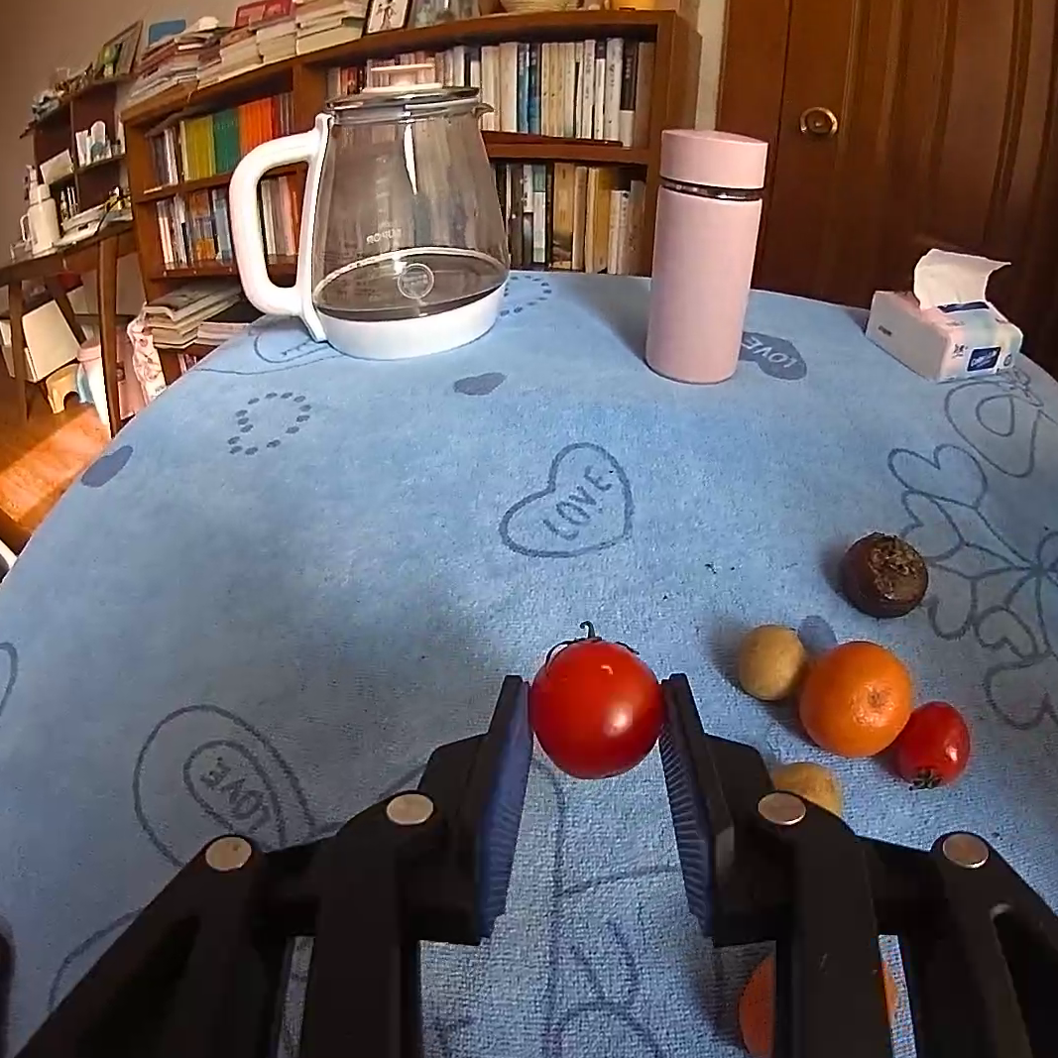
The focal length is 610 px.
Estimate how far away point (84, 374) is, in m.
1.797
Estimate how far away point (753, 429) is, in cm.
34.3
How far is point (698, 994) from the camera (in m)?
0.127
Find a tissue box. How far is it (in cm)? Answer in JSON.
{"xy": [945, 341], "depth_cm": 40.5}
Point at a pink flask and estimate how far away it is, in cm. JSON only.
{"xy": [713, 176], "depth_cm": 30.0}
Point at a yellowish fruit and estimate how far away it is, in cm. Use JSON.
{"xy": [768, 654], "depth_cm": 20.0}
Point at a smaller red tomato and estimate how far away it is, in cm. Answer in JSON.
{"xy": [934, 744], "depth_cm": 16.9}
